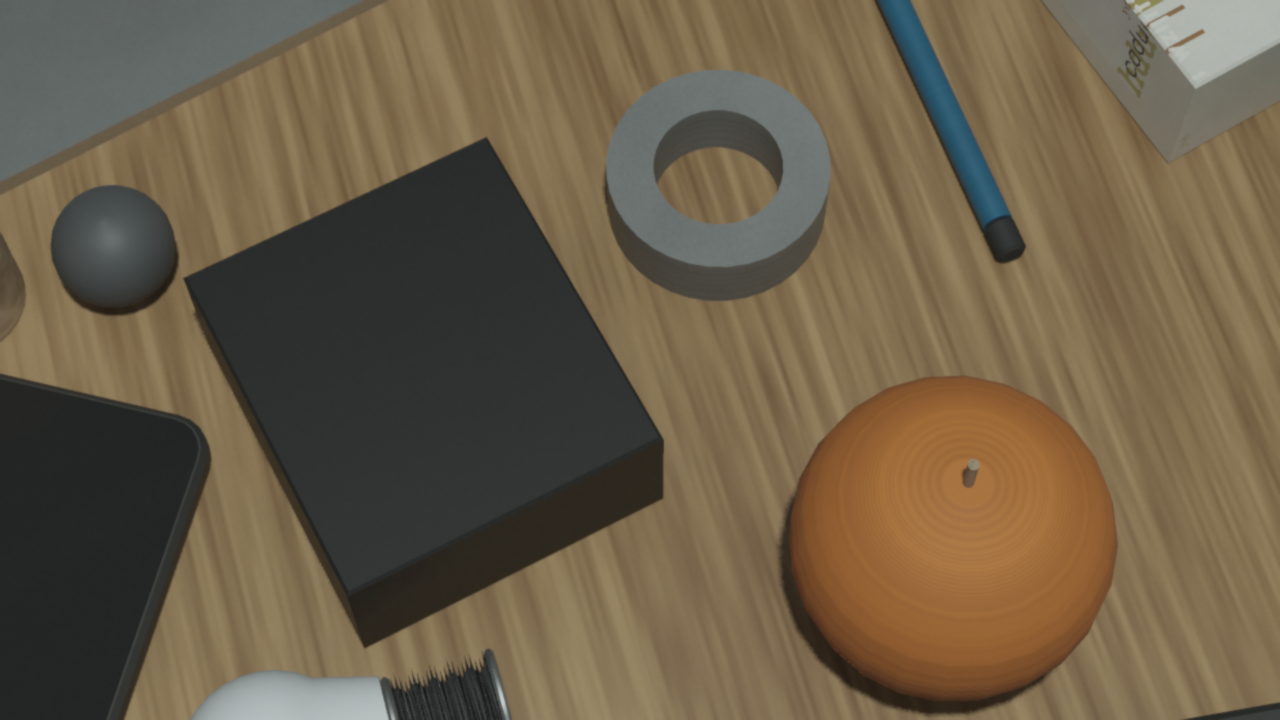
**Question:** Find the depth of the box at (x=428, y=389). Tell me briefly.
**Answer:** 58.6 cm.

**Question:** Need to know how much deeper the point at (x=38, y=52) is than the point at (x=895, y=660). Tell me briefly.
**Answer:** Depth difference is 10.8 cm.

**Question:** Give me the depth of the ball at (x=113, y=246). Tell me briefly.
**Answer:** About 61.3 cm from the camera.

**Question:** How far away does the point at (x=325, y=302) sit from the point where this was shot? Tell me briefly.
**Answer:** It's 59.5 cm away.

**Question:** Can you tell how far the point at (x=1245, y=334) is from the camera? Tell me briefly.
**Answer:** Maybe 63.2 cm.

